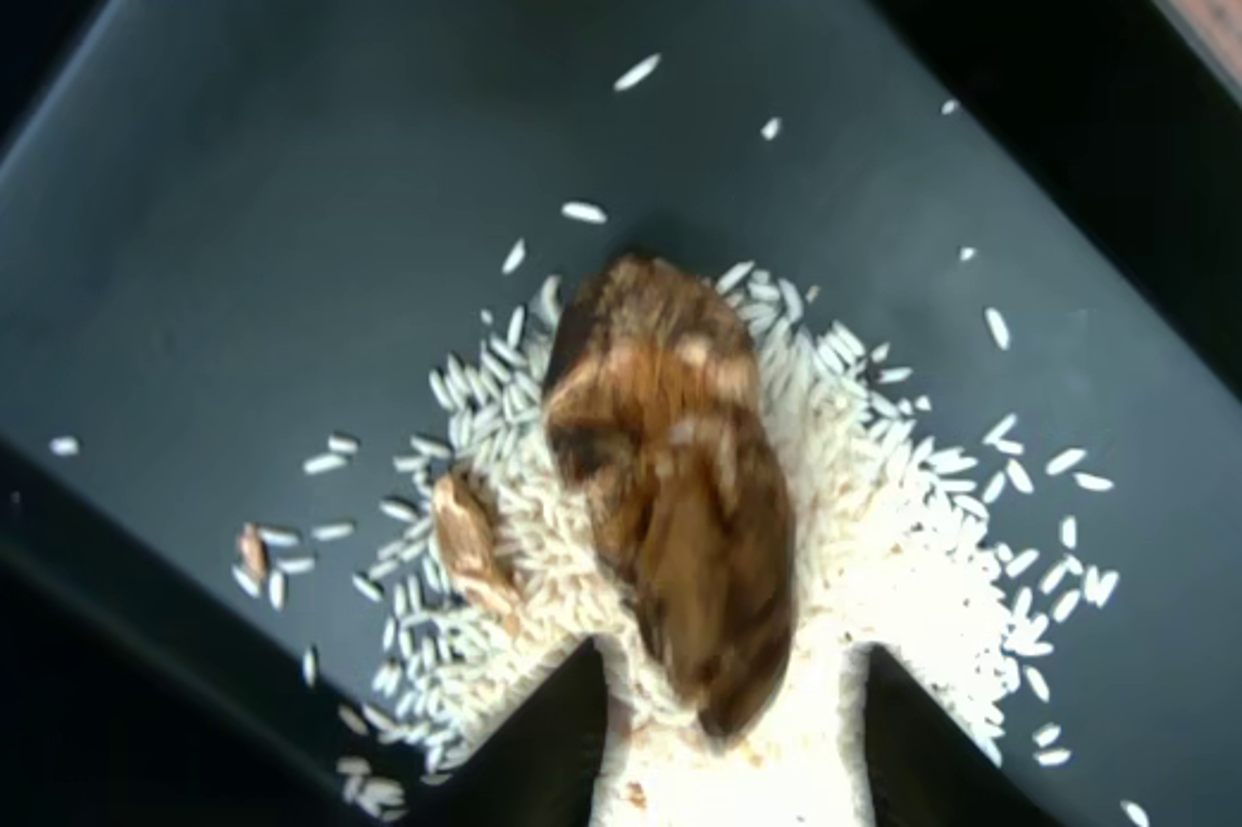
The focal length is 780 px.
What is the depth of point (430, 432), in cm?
12.6
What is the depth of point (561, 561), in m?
0.13
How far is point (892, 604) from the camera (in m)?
0.13
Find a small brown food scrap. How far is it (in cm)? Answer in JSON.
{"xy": [461, 515], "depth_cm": 12.7}
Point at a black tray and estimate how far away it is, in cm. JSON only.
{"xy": [282, 172], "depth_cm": 11.6}
